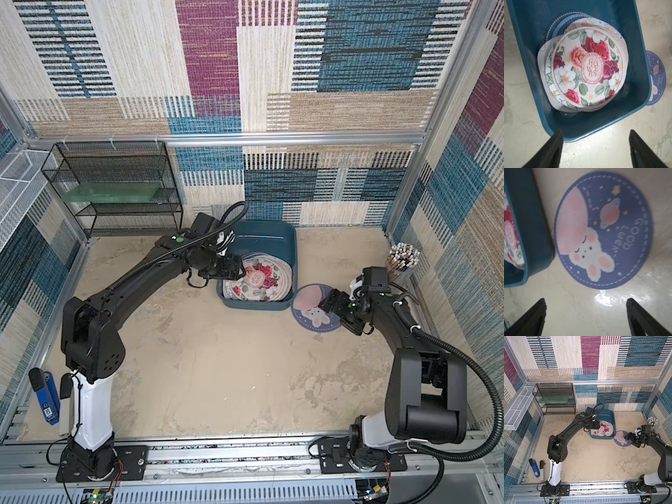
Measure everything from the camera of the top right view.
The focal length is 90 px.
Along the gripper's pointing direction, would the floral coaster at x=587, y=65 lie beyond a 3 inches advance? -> Yes.
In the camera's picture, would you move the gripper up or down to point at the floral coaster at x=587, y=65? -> up
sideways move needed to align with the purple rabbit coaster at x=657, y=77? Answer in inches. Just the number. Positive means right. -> 7.8
